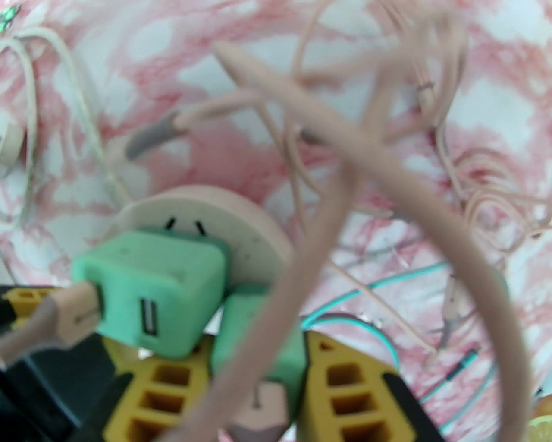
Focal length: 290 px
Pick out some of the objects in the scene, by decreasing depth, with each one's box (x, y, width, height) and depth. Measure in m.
teal cable: [420, 349, 58, 55], 0.152 m
teal cable: [302, 262, 147, 66], 0.151 m
teal cable: [308, 318, 92, 53], 0.150 m
white cable: [0, 27, 132, 203], 0.144 m
round white power strip: [105, 186, 187, 99], 0.111 m

